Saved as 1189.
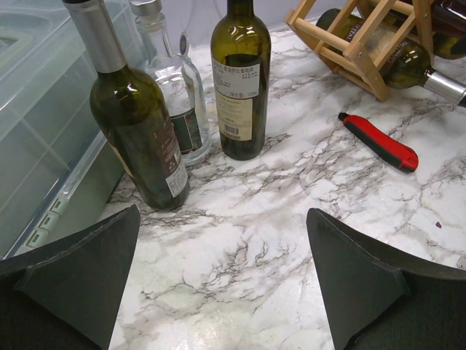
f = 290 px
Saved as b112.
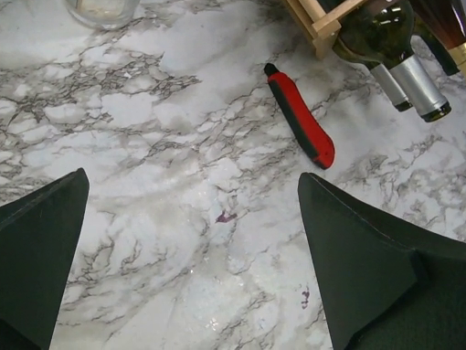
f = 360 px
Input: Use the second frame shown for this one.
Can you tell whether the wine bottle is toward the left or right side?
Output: right
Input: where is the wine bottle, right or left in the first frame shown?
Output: left
